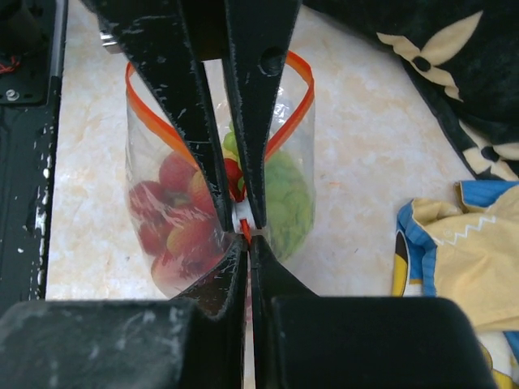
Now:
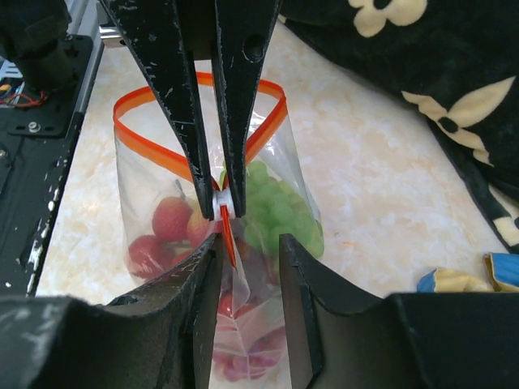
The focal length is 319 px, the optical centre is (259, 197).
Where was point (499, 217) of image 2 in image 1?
[467, 148]
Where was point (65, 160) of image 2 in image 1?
[51, 127]
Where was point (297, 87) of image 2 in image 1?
hidden
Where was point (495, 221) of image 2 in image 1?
[465, 152]
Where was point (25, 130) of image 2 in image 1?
[3, 99]
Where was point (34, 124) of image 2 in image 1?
[12, 92]
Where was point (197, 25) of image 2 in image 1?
moved
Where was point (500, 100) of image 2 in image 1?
[469, 36]
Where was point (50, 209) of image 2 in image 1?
[46, 176]
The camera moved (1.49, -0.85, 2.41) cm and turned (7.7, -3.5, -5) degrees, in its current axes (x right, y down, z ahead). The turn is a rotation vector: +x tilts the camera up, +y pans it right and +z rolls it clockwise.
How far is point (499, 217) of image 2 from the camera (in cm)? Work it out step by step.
Match in image 1: (467, 148)
Lens distortion: small
Without the rotation = (467, 148) rotated by (-7.7, 3.5, 5) degrees = (496, 210)
Disparity in y = 210 − 217 = -7 px, too small to triangulate
Depth by eye ≈ 41.5 cm
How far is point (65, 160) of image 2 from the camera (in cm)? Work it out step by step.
Match in image 1: (51, 127)
Lens distortion: small
Without the rotation = (51, 127) rotated by (-7.7, 3.5, 5) degrees = (87, 157)
Disparity in x = 87 − 65 = 22 px
Pixels from centre = 87 − 259 = -172 px
Depth = (focal length × move right − pixels from centre × move ahead) / disparity = (319 × 1.49 − (-172) × 2.41) / 22 = (475.31 − (-414.52)) / 22 = 889.83 / 22 = 40.4 cm
